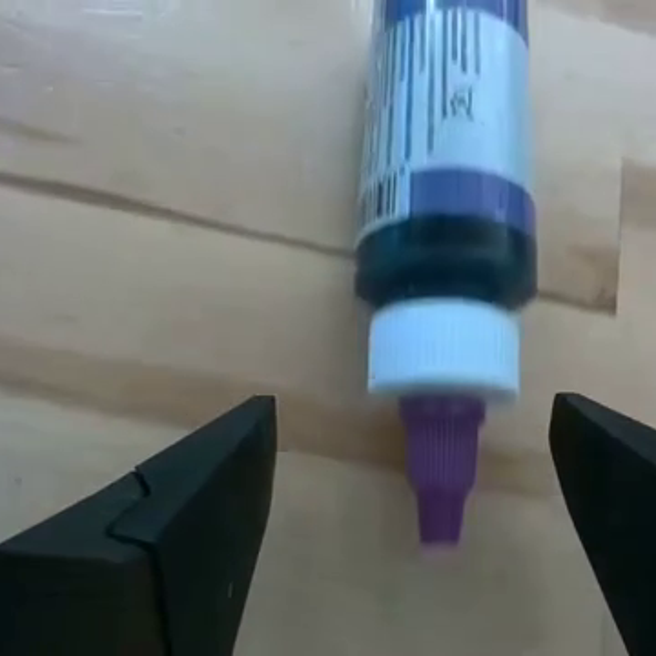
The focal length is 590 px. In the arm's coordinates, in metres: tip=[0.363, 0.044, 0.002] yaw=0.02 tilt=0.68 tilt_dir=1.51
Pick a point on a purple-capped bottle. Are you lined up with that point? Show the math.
Purple-capped bottle: pixel (445, 279)
Where the gripper would land if lowered vertically: (433, 428)
Offset right in the image ≈ 0.000 m
Offset up in the image ≈ 0.021 m
Image right, in the arm's axes = (cos(yaw), sin(yaw)) = (cos(0.02), sin(0.02)) = (1.000, 0.020)
Image up, in the arm's axes = (-sin(yaw), cos(yaw)) = (-0.020, 1.000)
Move = offset right × image right + offset up × image up = 0.000 × (1.000, 0.020) + 0.021 × (-0.020, 1.000) = (0.000, 0.021) m
Goal = tip + move = (0.363, 0.044) + (0.000, 0.021) = (0.363, 0.065) m
Length of the move = √(0.000² + 0.021²) = 0.021 m
Lined up (within 0.02 m)? 0.021 ≥ 0.02, so no
